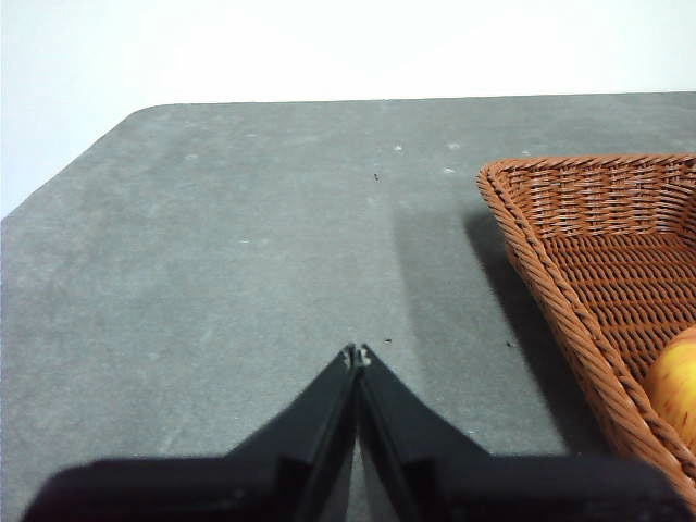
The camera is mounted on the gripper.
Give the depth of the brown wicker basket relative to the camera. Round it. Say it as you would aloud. fifteen inches
